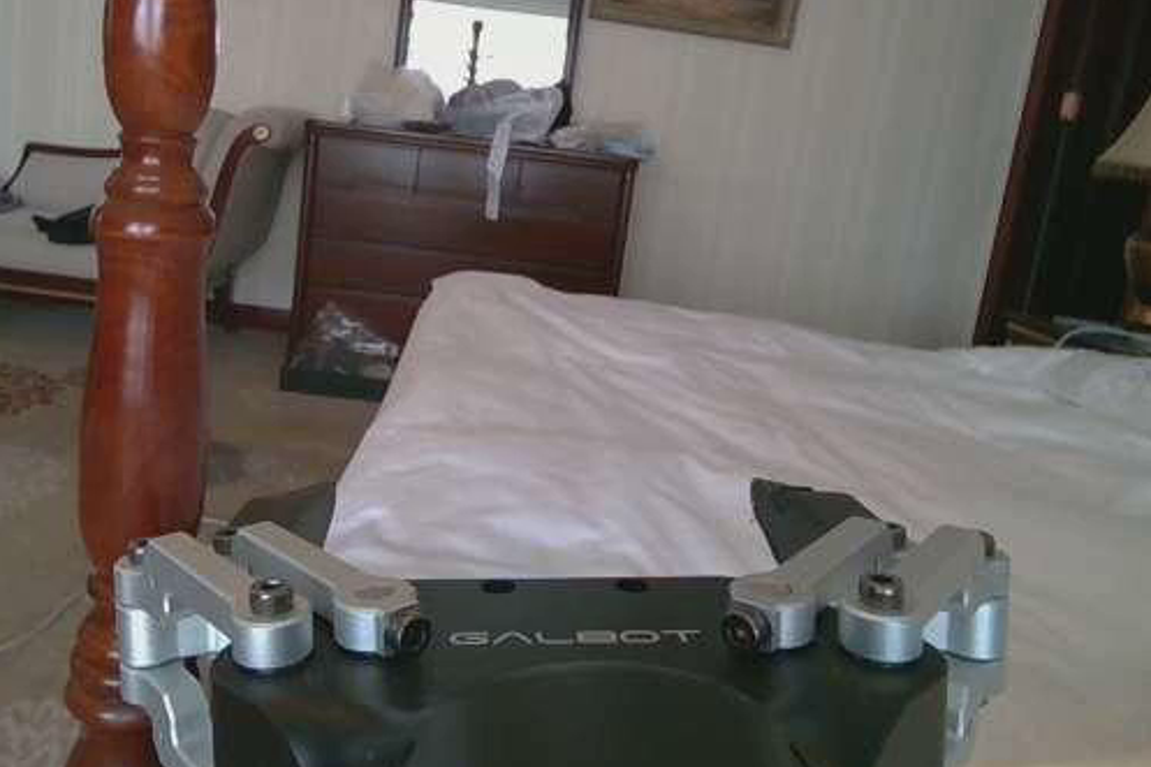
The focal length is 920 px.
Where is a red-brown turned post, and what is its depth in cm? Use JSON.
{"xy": [147, 376], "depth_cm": 68.3}
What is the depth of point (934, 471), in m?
0.966
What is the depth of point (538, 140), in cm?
325.8
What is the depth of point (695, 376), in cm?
126.7
